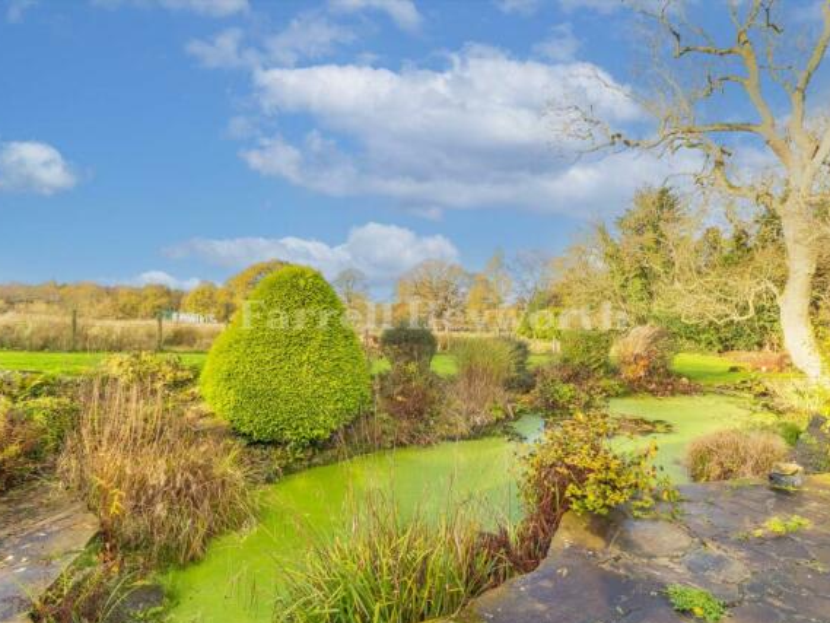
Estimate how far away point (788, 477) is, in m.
4.594
